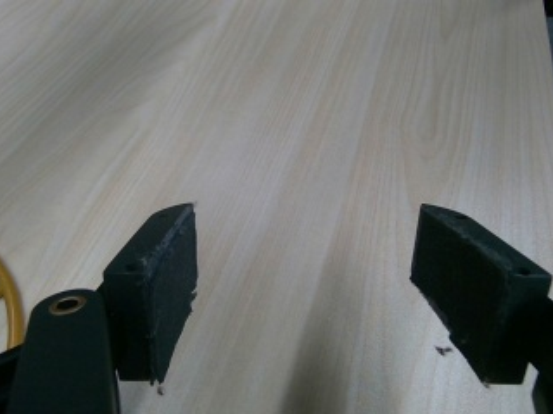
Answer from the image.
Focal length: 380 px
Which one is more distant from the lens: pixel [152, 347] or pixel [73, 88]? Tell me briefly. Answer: Pixel [73, 88].
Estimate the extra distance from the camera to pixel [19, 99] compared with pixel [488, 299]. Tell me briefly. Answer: Pixel [19, 99] sits 15.8 centimeters further back.
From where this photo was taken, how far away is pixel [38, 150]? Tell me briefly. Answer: The depth is 20.6 centimeters.
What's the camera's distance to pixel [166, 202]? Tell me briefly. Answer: The depth is 18.3 centimeters.
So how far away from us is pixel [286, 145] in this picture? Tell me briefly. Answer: It's about 20.3 centimeters away.
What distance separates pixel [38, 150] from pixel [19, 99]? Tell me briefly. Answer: 5.5 centimeters or so.
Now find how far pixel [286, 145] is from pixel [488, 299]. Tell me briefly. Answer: Just about 14.4 centimeters.
